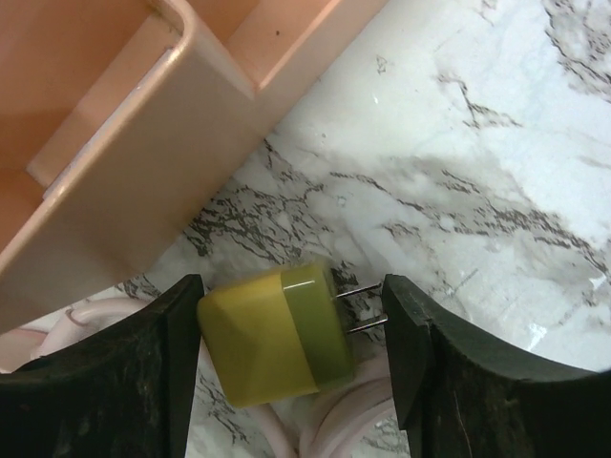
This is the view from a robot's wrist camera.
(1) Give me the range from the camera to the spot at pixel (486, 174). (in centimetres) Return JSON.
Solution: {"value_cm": 14.8}
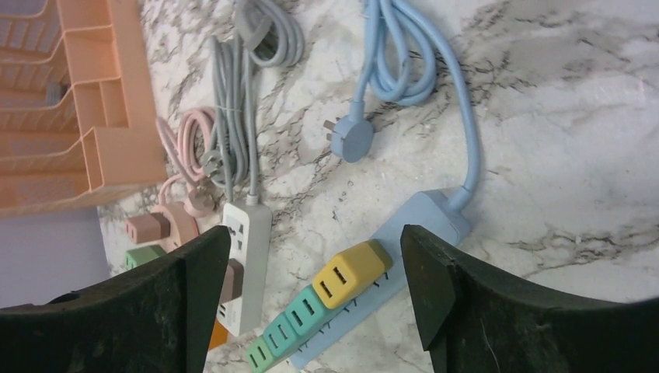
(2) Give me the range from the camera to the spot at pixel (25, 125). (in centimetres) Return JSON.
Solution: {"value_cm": 61.6}
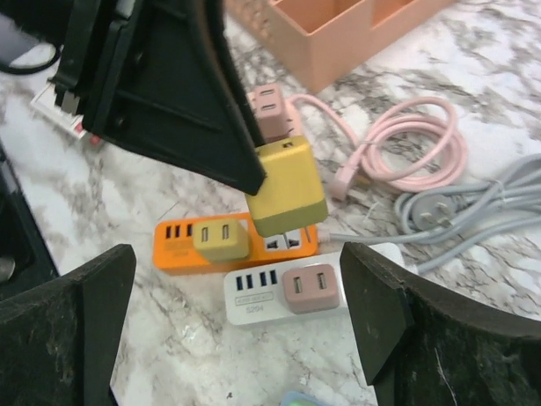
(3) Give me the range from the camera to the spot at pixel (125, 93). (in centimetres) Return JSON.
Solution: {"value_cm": 16.1}
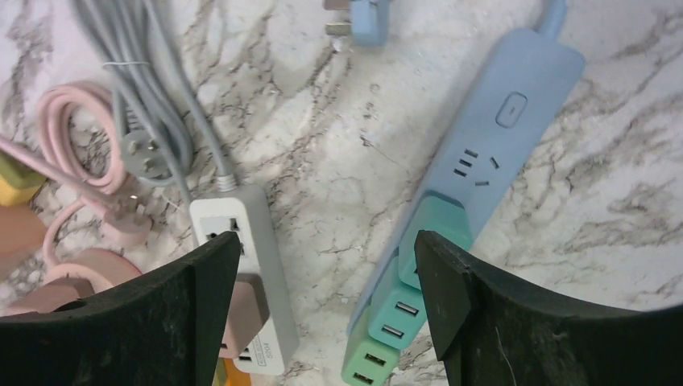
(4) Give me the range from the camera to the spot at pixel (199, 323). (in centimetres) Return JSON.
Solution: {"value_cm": 10.4}
